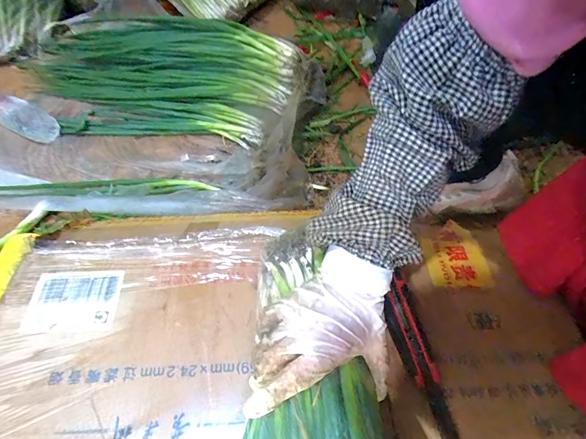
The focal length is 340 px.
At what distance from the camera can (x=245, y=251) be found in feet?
1.455

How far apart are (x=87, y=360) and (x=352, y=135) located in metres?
0.648

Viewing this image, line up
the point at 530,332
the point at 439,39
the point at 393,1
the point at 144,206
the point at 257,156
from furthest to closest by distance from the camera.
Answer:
1. the point at 393,1
2. the point at 257,156
3. the point at 144,206
4. the point at 530,332
5. the point at 439,39

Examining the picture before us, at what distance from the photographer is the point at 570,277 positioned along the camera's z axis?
0.383 meters

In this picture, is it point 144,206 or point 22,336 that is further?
point 144,206

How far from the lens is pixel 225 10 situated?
38.00 inches

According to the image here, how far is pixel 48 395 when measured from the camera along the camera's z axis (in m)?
0.356

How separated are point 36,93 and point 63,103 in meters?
0.066

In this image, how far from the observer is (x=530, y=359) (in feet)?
1.274

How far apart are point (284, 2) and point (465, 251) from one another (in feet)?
3.250

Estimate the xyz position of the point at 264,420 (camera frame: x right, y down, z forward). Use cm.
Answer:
(-2.3, 16.2, 27.4)

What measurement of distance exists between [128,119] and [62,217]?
0.938 feet

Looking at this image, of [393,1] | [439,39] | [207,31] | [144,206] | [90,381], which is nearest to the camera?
[439,39]

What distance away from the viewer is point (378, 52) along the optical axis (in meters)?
0.929

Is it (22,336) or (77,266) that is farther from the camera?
(77,266)

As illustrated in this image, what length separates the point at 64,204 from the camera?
63.7 centimetres

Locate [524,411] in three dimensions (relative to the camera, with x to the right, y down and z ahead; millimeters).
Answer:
(242, 201, 357)

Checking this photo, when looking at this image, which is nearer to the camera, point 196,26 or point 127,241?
point 127,241

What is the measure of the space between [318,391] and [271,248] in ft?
0.549

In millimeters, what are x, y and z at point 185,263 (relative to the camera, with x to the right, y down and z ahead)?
(-139, 57, 439)

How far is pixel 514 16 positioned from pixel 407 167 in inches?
4.75

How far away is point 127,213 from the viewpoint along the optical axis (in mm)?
618

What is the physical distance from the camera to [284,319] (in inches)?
12.08
